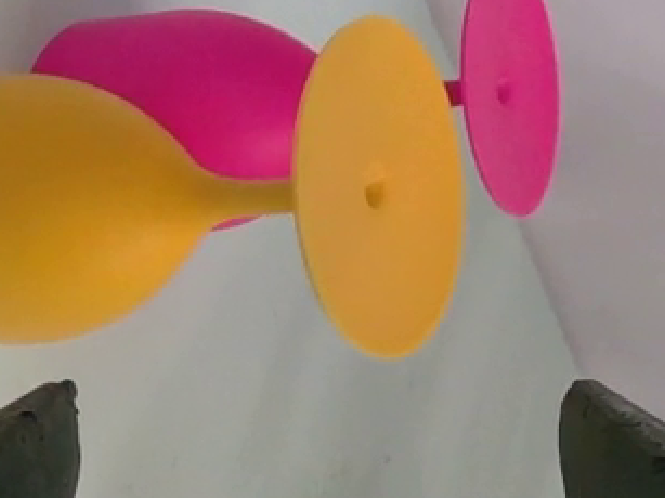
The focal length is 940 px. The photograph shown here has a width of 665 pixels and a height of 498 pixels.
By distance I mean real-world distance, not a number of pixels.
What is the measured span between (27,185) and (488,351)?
48.5 cm

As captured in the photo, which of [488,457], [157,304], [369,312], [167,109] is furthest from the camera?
[488,457]

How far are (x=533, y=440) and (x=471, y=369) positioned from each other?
0.142m

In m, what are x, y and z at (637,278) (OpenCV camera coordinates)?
(0.239, 0.023, 0.729)

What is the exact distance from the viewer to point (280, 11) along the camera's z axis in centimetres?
45.9

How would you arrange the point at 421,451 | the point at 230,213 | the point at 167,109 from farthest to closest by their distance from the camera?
1. the point at 421,451
2. the point at 167,109
3. the point at 230,213

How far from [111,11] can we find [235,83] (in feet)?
0.310

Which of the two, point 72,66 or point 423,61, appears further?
point 72,66

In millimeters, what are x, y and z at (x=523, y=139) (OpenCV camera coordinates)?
(57, -33, 281)

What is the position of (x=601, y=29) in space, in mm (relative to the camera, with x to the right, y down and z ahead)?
(162, -132, 567)

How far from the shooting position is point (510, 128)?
0.898 feet

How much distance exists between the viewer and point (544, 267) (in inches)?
29.82

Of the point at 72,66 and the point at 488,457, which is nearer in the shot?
the point at 72,66

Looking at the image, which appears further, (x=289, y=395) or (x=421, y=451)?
(x=421, y=451)

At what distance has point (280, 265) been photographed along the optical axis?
45.5 centimetres

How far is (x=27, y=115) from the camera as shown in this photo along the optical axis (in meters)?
0.239

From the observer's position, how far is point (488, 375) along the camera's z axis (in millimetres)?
667

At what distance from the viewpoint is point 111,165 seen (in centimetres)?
23.1

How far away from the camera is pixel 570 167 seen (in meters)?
0.664

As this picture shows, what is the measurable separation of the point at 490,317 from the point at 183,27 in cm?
41.7

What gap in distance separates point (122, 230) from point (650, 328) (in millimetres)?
628

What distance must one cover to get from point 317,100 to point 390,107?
31mm

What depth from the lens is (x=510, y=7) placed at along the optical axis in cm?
27.0
